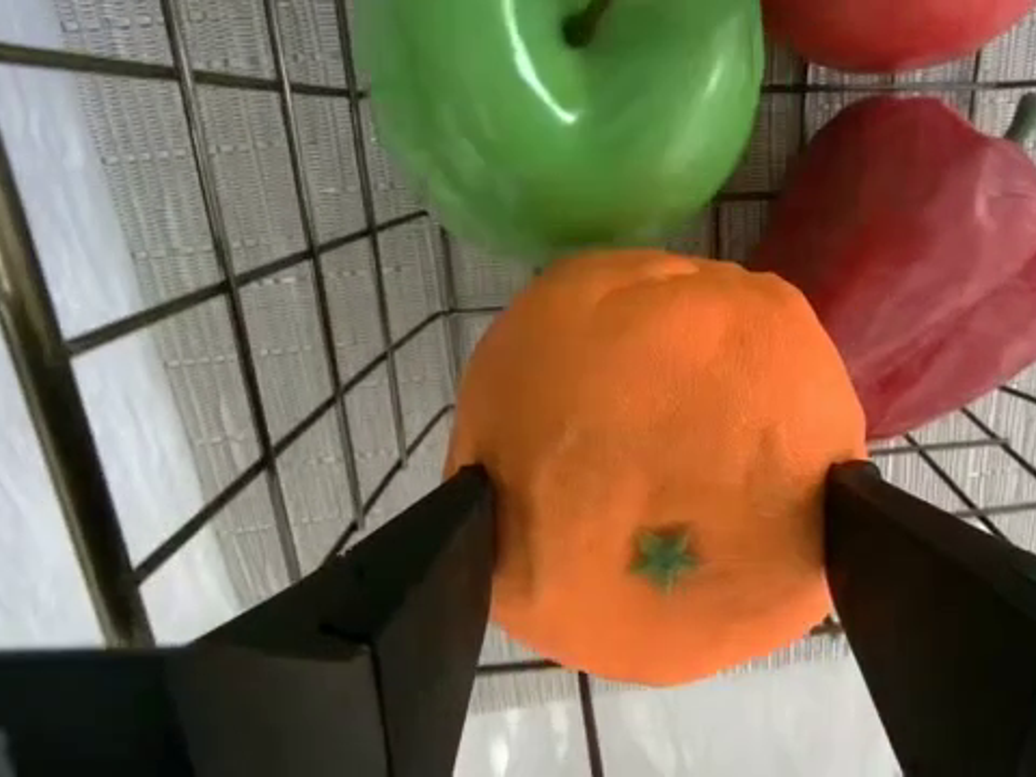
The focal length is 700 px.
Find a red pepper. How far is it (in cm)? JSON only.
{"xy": [927, 247], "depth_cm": 13.9}
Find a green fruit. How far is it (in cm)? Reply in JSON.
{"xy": [560, 98], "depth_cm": 12.3}
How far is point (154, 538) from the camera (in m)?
0.21
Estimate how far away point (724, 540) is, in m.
0.10
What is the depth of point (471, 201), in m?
0.13
